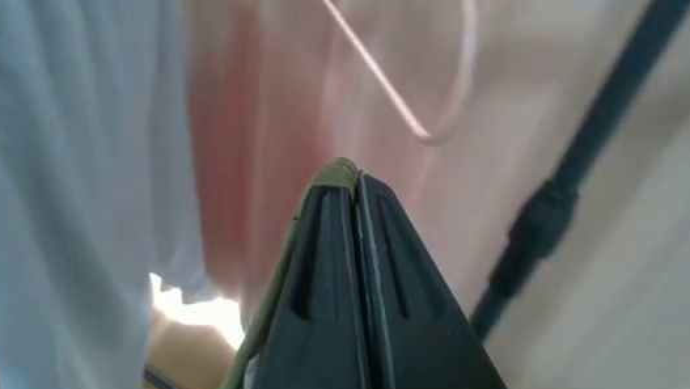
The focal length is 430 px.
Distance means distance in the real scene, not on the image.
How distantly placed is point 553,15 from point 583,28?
0.107 feet

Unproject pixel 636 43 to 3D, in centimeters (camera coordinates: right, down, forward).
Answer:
(13.0, -6.7, 19.4)

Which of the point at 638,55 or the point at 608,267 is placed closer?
the point at 638,55

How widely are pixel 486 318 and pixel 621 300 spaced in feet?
1.241

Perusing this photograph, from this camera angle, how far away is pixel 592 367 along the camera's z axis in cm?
62.3

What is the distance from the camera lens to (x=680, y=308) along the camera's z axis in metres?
0.533

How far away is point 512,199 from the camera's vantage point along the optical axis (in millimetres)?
568

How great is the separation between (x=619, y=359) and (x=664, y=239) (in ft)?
0.670

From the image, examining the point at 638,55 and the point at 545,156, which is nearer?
the point at 638,55

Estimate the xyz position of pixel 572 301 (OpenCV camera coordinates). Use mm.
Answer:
(316, 149, 589)

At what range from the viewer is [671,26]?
18.4cm

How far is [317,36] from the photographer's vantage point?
579mm

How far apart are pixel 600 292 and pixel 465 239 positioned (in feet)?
0.601

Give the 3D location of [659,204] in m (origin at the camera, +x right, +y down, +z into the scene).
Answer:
(0.357, 0.012, 0.490)

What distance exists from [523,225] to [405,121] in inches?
14.11

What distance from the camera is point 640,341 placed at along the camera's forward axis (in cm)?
57.4

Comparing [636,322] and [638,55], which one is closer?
[638,55]

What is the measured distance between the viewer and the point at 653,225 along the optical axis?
503mm

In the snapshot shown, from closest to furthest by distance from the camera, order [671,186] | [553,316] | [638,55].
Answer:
[638,55] < [671,186] < [553,316]

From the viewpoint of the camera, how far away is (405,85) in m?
0.564

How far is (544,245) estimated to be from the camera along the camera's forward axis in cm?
24.3

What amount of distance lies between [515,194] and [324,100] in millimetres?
296

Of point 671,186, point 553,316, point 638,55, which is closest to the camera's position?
point 638,55
